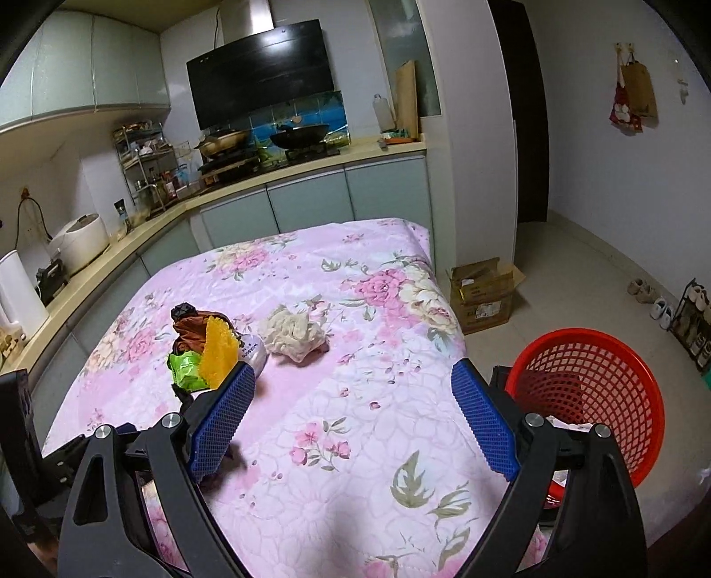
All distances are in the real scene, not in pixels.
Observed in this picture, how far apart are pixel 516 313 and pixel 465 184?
67.0cm

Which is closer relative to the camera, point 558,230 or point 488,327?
point 488,327

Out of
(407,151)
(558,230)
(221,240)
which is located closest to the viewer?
(407,151)

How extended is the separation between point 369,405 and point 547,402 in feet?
0.881

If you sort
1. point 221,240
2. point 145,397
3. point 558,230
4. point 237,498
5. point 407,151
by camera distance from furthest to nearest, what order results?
1. point 558,230
2. point 221,240
3. point 407,151
4. point 145,397
5. point 237,498

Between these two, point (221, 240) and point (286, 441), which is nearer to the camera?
point (286, 441)

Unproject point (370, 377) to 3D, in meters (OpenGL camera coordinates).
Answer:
(0.016, -0.077, -0.240)

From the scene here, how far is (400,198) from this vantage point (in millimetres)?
1217

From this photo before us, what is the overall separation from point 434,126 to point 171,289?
1.058 meters

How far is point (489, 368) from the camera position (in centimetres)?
96.5

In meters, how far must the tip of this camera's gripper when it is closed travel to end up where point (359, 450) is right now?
0.101

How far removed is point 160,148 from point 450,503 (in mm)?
1914

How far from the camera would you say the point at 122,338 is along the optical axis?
379 mm

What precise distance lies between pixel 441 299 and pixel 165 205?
1473 millimetres

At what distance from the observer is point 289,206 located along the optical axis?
1183 mm

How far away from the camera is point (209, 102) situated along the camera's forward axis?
116.4cm

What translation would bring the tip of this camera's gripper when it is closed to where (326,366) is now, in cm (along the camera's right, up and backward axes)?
(-2.8, -3.7, -13.6)

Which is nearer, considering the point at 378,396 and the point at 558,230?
the point at 378,396

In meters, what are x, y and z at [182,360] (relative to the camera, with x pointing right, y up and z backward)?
(-0.200, -0.079, -0.268)

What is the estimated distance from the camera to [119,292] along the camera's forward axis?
0.641 m

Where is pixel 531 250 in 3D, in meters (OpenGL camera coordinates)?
(1.225, 0.287, -1.579)

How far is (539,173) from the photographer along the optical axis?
1.728 metres

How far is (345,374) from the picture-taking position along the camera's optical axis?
25.0 centimetres

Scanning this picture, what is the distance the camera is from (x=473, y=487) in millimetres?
140

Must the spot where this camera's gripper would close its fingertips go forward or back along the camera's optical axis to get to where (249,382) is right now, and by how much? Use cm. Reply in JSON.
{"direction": "back", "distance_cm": 2.3}

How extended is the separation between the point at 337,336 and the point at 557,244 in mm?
2036

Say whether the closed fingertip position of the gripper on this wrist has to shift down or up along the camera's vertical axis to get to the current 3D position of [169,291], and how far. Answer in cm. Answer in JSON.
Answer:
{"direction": "up", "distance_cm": 3.9}
